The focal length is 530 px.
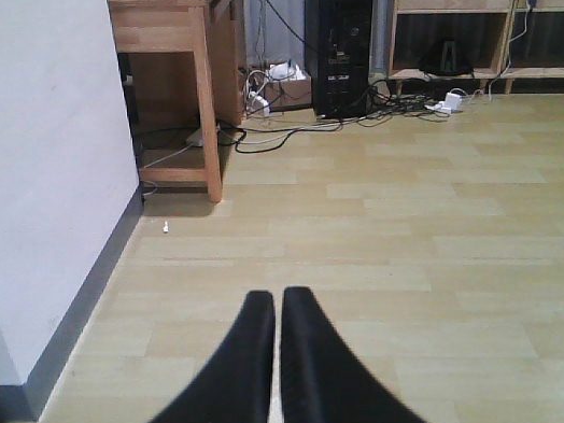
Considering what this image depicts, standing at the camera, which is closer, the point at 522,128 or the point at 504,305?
the point at 504,305

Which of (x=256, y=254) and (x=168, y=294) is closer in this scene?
(x=168, y=294)

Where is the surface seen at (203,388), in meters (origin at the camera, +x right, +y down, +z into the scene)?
(-0.011, 0.026, 0.079)

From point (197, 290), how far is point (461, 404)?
75.5 cm

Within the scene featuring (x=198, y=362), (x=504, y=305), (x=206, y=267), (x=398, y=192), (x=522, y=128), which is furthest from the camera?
(x=522, y=128)

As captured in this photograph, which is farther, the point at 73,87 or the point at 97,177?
the point at 97,177

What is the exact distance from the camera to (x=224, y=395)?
0.250 ft

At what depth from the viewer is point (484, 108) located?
108.07 inches

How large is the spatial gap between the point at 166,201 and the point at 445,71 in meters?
1.701

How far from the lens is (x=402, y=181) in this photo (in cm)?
209.2

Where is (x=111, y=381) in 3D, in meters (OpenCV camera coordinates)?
(-0.401, 0.400, 1.274)

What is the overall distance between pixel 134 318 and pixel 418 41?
7.855 ft

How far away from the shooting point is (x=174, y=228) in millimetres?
1832

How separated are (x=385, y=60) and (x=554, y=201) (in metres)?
1.450

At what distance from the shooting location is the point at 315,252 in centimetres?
169.3

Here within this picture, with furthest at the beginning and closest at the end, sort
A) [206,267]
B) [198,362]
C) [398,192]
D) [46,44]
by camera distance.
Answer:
1. [398,192]
2. [206,267]
3. [198,362]
4. [46,44]

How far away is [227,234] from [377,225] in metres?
0.510

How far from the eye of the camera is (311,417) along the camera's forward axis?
0.236ft

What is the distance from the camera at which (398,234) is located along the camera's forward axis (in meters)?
1.772

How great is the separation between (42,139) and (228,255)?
69.3 cm

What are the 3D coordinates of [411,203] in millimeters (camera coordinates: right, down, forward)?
(472, -27, 1940)

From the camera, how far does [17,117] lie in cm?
108.5

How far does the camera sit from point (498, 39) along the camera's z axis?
280.7 cm
